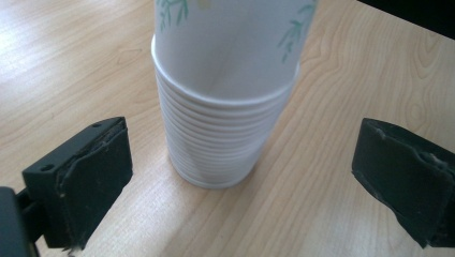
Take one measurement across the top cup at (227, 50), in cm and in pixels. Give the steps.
Physical size: about 6.0 cm
Endpoints: (156, 50), (301, 50)
Size in the image = 301 - 156 = 145 px
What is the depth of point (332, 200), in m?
0.182
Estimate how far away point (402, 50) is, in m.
0.319
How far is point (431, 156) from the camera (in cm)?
6.1
